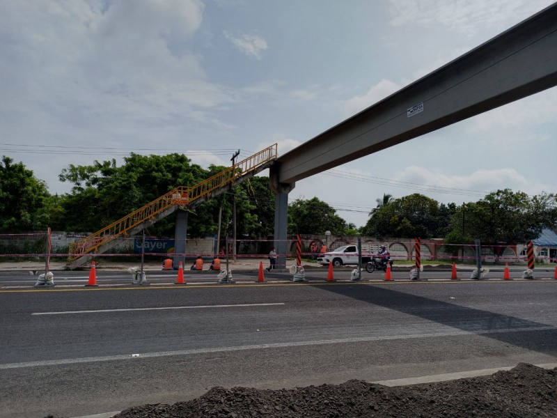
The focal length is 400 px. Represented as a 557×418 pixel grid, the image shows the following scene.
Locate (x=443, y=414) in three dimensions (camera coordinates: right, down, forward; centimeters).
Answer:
(150, 187, 365)

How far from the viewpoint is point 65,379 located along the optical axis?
4.86 m

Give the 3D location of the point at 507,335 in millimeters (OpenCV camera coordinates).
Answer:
(4339, 2398, 7602)

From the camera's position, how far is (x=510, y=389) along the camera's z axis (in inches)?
166

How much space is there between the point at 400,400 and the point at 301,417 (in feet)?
3.43

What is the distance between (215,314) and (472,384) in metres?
5.61

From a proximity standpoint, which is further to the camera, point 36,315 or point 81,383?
point 36,315

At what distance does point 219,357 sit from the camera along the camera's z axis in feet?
19.1

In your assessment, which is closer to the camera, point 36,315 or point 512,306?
point 36,315

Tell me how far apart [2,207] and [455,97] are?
29.5 metres

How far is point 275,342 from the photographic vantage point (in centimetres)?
666

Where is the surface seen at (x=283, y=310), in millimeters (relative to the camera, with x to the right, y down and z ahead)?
(106, 2364, 9352)

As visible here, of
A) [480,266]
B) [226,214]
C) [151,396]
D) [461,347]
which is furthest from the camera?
[226,214]

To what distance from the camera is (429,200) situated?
5941 centimetres

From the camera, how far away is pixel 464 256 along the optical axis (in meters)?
41.2

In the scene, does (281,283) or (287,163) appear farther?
(287,163)

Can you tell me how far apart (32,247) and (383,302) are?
76.8 feet

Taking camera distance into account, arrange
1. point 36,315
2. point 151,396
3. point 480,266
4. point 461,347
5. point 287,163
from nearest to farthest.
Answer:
point 151,396
point 461,347
point 36,315
point 480,266
point 287,163

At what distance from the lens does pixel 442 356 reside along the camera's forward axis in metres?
6.14

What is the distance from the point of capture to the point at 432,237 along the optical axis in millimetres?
57344

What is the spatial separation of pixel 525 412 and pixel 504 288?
12607 mm

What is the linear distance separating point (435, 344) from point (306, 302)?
13.9 ft

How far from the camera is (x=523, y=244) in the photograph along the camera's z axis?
38438mm
